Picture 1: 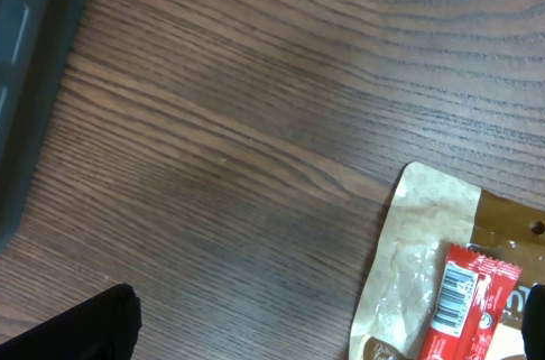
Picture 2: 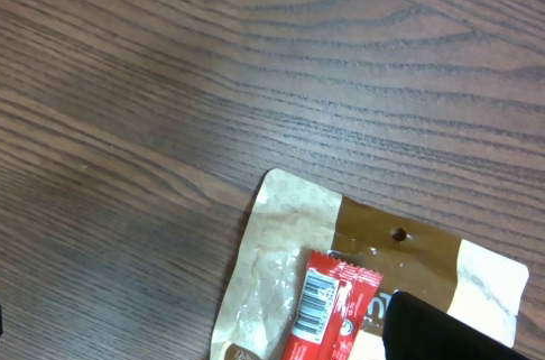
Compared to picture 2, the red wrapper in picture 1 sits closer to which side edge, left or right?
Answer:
Right
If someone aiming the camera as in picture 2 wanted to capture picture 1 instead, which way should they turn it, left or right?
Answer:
Left
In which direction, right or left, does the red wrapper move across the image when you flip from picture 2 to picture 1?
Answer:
Right
